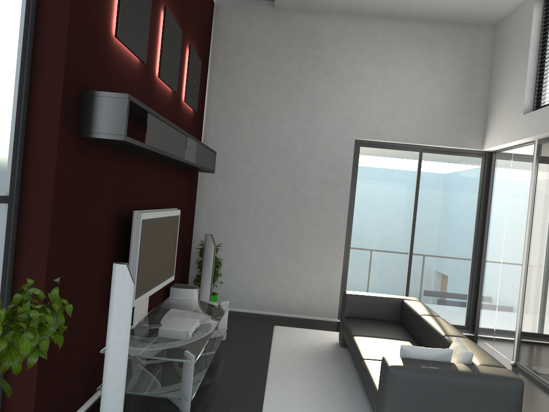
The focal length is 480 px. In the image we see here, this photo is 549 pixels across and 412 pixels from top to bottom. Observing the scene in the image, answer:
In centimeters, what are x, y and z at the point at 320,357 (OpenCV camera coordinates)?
(51, 167, 526)

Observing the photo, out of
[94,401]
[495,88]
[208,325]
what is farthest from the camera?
[495,88]

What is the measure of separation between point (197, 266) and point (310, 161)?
2.30 meters

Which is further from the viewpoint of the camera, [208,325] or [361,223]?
[361,223]

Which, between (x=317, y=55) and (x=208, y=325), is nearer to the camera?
(x=208, y=325)

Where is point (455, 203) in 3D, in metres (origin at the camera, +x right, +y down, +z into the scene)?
(2.68, -0.04, 7.05)

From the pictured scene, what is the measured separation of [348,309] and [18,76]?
4.26 meters

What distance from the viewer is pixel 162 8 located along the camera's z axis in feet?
14.9

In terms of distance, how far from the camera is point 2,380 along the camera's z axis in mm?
1278

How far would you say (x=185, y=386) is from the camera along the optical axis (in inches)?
144

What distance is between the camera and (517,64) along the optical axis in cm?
605

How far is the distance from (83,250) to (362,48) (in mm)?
5195

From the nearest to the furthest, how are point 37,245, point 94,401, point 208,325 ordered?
point 37,245 → point 94,401 → point 208,325

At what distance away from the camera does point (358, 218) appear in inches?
279

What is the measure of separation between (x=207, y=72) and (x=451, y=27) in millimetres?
3606

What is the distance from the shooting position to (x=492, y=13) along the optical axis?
21.3 feet

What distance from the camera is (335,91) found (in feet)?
22.9

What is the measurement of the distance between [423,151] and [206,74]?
339 cm

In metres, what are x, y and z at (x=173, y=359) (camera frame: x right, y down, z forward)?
(-0.76, 1.15, 3.59)

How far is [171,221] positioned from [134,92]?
1436 mm

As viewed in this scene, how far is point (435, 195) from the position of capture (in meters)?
7.06

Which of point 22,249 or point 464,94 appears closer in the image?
point 22,249

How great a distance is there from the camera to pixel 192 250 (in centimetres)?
706
